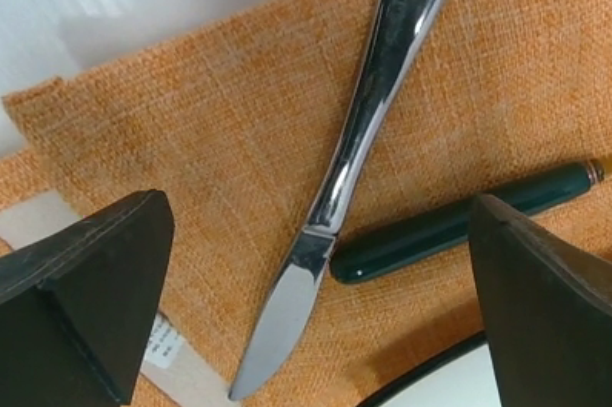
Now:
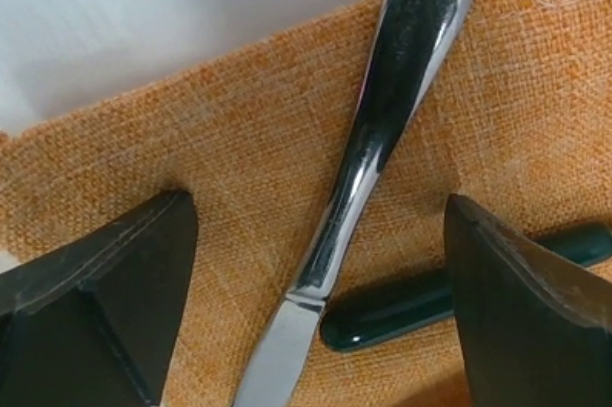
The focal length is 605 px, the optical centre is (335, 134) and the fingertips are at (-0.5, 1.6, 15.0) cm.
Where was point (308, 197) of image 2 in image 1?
[321, 140]
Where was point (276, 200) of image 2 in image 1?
[293, 146]
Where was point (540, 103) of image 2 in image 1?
[522, 49]
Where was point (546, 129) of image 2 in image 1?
[528, 74]
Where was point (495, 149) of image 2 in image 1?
[485, 93]
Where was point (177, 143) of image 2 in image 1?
[209, 89]
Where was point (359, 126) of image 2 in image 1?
[366, 74]
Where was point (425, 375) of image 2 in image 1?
[424, 308]
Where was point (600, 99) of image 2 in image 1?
[574, 46]
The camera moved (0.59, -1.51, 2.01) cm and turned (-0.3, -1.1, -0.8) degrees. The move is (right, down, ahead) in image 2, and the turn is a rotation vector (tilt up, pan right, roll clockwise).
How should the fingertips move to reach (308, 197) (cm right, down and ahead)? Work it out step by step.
In image 1: (321, 140)
Lens distortion: small
Corrected for the turn = (321, 140) rotated by (0.3, 1.1, 0.8) degrees = (333, 137)
Parallax in y = 137 - 197 = -60 px
Pixels from centre = 137 - 134 = 3 px
Depth = (focal length · move down - pixels from centre · move ahead) / parallax = (605 · (-1.51) - 3 · 2.01) / (-60) = (-913.55 - 6.03) / (-60) = -919.58 / (-60) = 15.3 cm
Right of the camera = (x - centre x) · depth / focal length = (308 - 335) · 15.3 / 605 = -0.7 cm
Down from the camera = (y - centre y) · depth / focal length = (197 - 134) · 15.3 / 605 = 1.6 cm
From the fingertips = (right, down, depth) - fingertips = (-0.7, 1.6, 15.3) - (-0.5, 1.6, 15.0) = (-0.2, 0.0, 0.3) cm
Between the fingers? yes
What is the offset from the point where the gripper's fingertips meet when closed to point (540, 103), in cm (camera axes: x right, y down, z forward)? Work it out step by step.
In image 1: (522, 49)
Lens distortion: small
Corrected for the turn = (522, 49) rotated by (0.3, 1.1, 0.8) degrees = (536, 48)
Parallax in y = 48 - 103 = -55 px
Pixels from centre = 48 - 134 = -86 px
Depth = (focal length · move down - pixels from centre · move ahead) / parallax = (605 · (-1.51) - (-86) · 2.01) / (-55) = (-913.55 - (-172.86)) / (-55) = -740.69 / (-55) = 13.5 cm
Right of the camera = (x - centre x) · depth / focal length = (540 - 335) · 13.5 / 605 = 4.6 cm
Down from the camera = (y - centre y) · depth / focal length = (103 - 134) · 13.5 / 605 = -0.7 cm
From the fingertips = (right, down, depth) - fingertips = (4.6, -0.7, 13.5) - (-0.5, 1.6, 15.0) = (5.1, -2.3, -1.5) cm
Between the fingers? no
